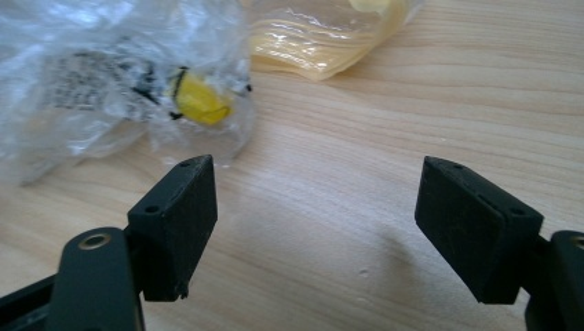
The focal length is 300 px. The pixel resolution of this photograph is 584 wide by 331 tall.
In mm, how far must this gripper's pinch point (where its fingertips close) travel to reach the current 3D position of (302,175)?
19

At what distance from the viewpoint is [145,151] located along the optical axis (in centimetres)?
14.3

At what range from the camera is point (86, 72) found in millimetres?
117

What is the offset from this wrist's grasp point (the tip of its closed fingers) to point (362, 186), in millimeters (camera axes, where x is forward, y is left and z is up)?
(15, -21, -3)

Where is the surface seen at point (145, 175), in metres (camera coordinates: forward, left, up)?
(0.135, 0.066, -0.005)

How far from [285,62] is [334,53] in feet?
0.088

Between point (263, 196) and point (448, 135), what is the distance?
9.0cm

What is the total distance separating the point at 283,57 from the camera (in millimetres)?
164

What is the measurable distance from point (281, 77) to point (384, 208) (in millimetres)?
89

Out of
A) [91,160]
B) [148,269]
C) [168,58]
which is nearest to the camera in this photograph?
[148,269]

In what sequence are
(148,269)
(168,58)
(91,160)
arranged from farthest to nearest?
(91,160)
(168,58)
(148,269)

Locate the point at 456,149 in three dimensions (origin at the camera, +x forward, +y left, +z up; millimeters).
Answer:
(134, -75, 7)

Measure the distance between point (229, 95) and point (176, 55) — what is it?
26 mm

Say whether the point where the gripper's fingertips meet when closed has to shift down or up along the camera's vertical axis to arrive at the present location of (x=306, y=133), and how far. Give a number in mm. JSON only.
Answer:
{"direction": "up", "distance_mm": 22}

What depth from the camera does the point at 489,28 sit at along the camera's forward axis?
178 millimetres

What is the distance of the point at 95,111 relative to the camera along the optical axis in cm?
12.1

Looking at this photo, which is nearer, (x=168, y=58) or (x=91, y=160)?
(x=168, y=58)

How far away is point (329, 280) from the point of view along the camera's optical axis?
10.8 cm

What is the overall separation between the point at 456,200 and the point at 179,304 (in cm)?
9.6

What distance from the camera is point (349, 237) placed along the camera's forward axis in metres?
0.116

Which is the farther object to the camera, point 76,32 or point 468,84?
point 468,84

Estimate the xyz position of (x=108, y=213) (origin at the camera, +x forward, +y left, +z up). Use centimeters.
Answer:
(12.6, 7.8, -2.0)

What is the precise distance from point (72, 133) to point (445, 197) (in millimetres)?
147

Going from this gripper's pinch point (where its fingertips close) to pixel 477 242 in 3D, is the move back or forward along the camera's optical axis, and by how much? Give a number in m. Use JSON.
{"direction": "back", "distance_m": 0.042}

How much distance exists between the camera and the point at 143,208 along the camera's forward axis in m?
0.065

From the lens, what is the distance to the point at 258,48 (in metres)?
0.167
